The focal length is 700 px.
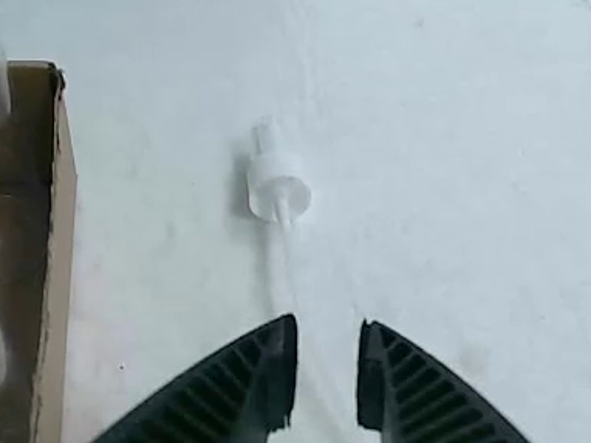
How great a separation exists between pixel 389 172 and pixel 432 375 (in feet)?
0.650

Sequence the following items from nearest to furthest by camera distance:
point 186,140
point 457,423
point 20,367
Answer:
point 457,423
point 20,367
point 186,140

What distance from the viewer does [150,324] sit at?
0.249 meters

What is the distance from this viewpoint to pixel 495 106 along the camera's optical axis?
0.346 meters

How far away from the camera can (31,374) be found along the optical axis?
23.4 centimetres

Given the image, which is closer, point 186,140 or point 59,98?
point 59,98

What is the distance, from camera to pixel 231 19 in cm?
37.3

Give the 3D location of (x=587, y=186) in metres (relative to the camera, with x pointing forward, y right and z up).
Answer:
(0.315, 0.134, 0.016)

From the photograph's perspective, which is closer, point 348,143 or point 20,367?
point 20,367

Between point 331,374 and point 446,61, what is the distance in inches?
7.74

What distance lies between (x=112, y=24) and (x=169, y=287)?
16.5cm

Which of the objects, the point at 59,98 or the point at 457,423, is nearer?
the point at 457,423

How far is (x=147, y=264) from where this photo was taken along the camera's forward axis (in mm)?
265

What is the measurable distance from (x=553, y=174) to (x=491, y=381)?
118 mm

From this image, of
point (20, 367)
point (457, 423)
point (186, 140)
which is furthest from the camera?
point (186, 140)

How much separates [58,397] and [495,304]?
0.526ft

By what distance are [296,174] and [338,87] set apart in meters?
0.073

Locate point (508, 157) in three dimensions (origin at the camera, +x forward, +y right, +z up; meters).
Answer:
(0.324, 0.100, 0.030)

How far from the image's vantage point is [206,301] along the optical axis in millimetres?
258

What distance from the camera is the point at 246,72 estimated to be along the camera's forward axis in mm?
345

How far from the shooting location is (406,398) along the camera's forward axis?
11.2cm

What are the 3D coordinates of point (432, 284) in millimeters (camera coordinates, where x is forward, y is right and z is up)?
(272, 54, -25)

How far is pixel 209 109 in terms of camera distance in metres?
0.325
